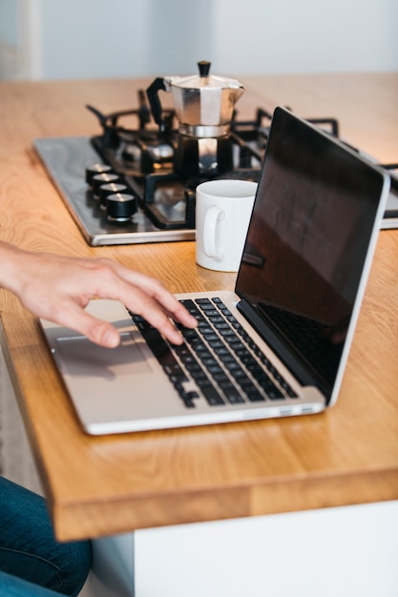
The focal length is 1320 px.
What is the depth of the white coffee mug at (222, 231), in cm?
164.0
